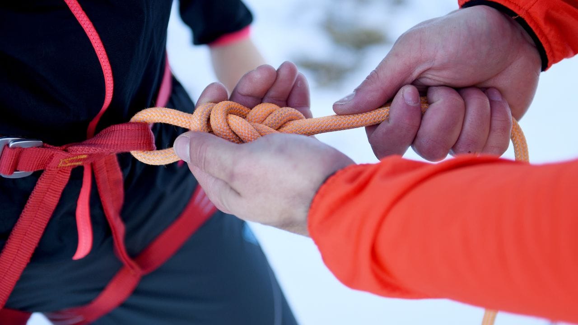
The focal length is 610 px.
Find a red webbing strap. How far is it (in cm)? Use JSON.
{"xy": [113, 204], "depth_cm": 74.3}
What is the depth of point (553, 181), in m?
0.473
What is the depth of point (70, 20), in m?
0.611
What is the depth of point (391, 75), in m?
0.754
